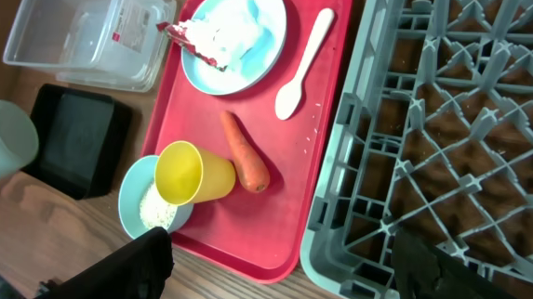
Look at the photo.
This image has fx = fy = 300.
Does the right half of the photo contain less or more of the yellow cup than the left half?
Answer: less
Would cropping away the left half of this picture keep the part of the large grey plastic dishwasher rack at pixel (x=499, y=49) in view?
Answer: yes
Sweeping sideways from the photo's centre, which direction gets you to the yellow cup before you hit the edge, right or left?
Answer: left
